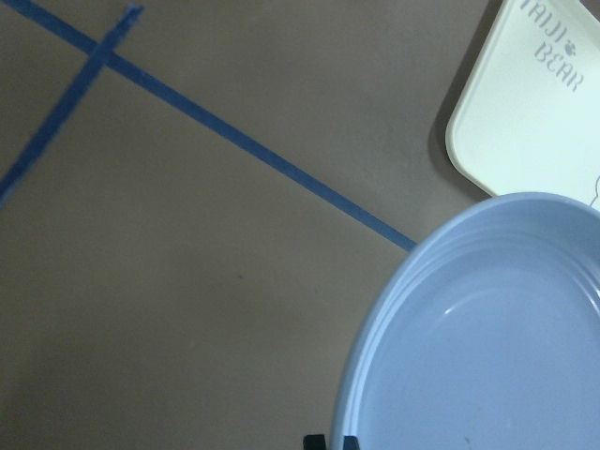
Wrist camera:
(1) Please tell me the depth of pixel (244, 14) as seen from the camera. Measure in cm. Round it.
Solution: 30 cm or so.
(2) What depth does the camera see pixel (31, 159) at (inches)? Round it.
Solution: Roughly 10 in.
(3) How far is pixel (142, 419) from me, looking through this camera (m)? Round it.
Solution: Looks like 0.27 m.
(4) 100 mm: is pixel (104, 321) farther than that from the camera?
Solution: Yes.
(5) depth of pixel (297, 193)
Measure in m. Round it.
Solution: 0.31 m from the camera.
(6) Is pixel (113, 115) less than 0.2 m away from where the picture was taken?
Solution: No.
